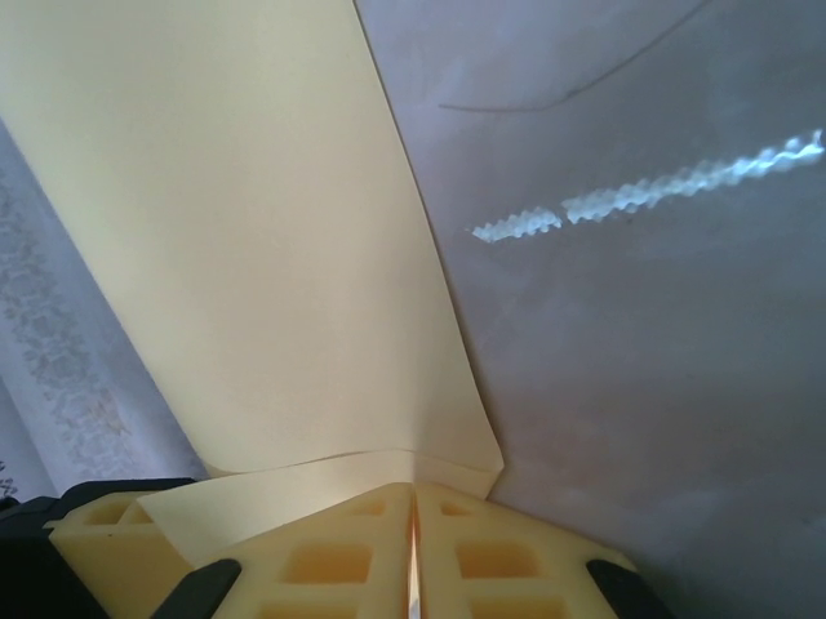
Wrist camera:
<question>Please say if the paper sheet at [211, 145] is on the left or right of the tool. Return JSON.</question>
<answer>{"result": "left"}</answer>
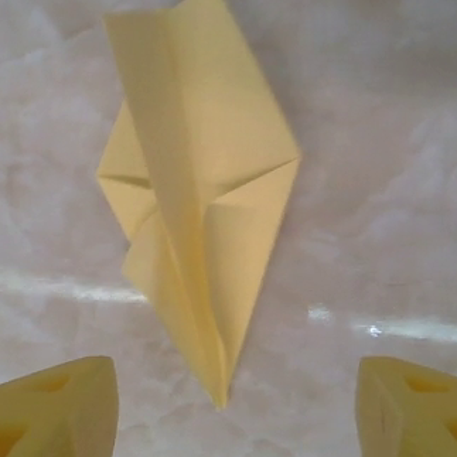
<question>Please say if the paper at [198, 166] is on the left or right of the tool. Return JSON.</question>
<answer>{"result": "left"}</answer>
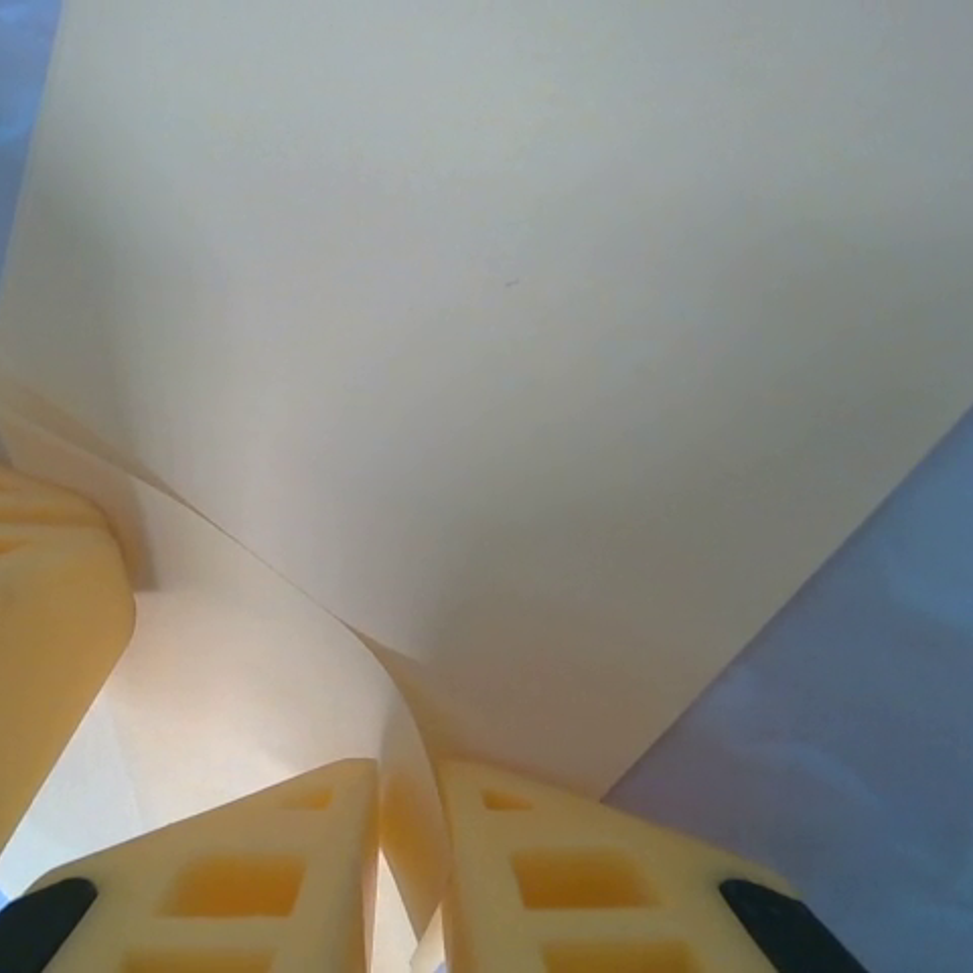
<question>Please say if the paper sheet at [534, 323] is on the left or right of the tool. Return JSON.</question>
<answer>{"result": "right"}</answer>
